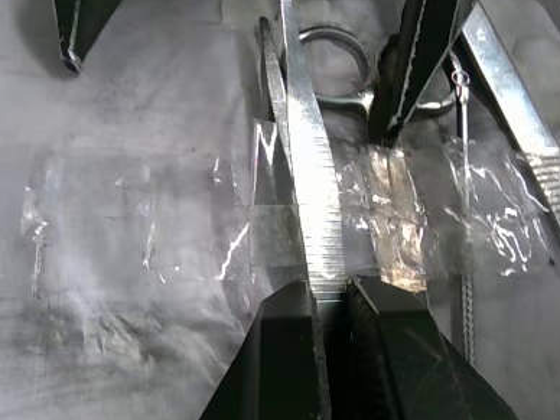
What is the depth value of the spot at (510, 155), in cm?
13 cm
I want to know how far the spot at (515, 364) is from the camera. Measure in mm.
102 mm
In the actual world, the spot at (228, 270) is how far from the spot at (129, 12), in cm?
8 cm
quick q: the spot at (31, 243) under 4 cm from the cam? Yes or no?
No
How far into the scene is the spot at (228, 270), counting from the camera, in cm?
10 cm
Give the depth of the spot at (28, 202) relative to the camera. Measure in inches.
4 in
